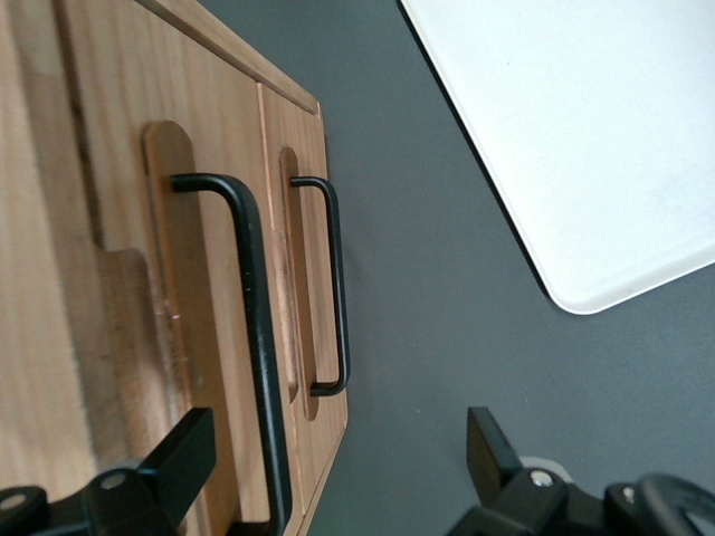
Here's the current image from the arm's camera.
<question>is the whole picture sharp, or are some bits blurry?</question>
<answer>it's a bit soft overall, and the wood closest to the camera on the left looks blurry.</answer>
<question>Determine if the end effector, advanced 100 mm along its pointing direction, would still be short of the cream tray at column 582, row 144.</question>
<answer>Yes</answer>
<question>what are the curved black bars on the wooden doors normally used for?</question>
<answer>pulling the doors open</answer>
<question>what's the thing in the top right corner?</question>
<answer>a flat white panel with a rounded corner</answer>
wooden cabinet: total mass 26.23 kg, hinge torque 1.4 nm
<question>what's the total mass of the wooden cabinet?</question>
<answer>the wooden cabinet's total mass is 26.23 kg.</answer>
